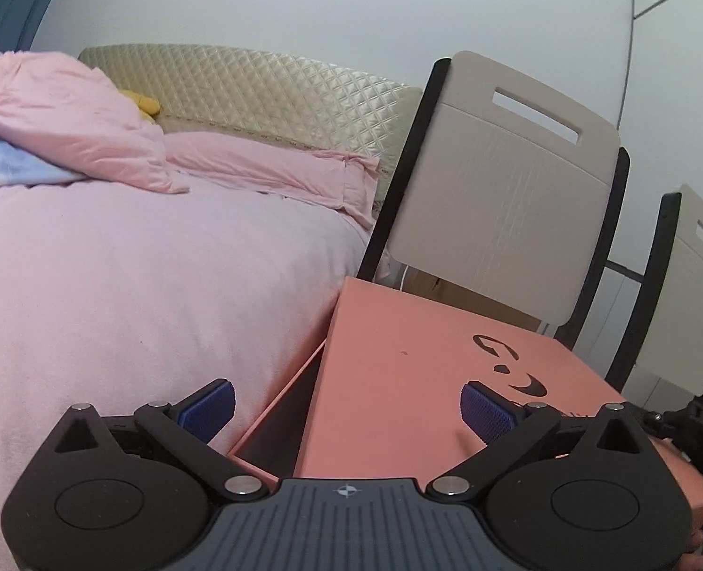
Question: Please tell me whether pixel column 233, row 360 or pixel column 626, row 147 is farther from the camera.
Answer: That's pixel column 626, row 147.

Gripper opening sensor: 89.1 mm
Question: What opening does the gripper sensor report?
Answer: 89.1 mm

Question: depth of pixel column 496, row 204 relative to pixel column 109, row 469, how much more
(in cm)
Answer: The gap is 37.1 centimetres.

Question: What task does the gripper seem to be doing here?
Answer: It isn't clear, but the open, empty gripper may be approaching the pink furniture beside the bed.

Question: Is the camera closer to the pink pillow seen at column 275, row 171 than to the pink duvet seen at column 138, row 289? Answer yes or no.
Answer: no

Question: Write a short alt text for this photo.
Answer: A gripper in front of a bed with pale pink bedding and a salmon-pink surface with a black face drawn on it.

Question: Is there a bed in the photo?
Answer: Yes, on the left.

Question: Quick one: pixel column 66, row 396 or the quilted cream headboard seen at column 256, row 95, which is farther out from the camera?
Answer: Probably the quilted cream headboard seen at column 256, row 95.

